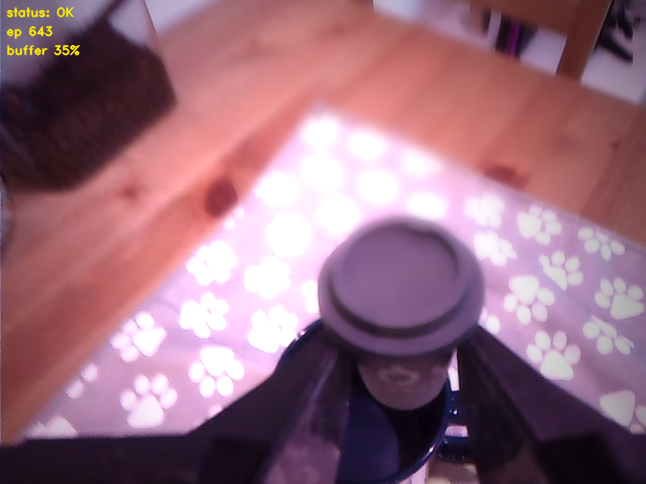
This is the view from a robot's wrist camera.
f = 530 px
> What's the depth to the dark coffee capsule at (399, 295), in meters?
around 0.101 m
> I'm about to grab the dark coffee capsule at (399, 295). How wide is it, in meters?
around 0.030 m
